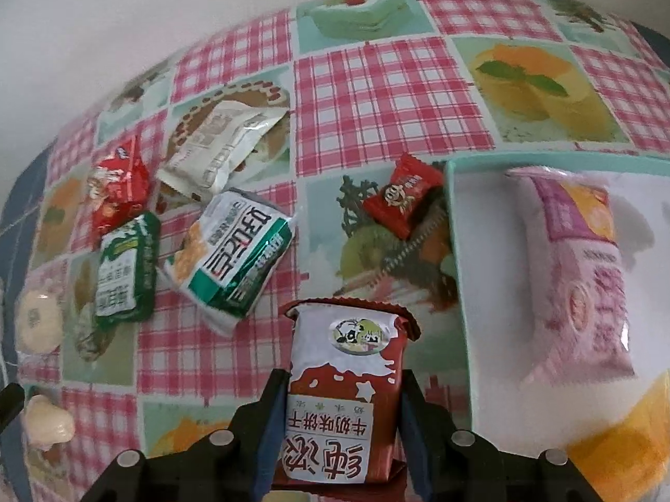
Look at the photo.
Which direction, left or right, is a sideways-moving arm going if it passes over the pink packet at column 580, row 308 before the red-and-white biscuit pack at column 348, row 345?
Left.
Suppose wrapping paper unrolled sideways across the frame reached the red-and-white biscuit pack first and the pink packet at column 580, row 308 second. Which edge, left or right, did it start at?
Left.
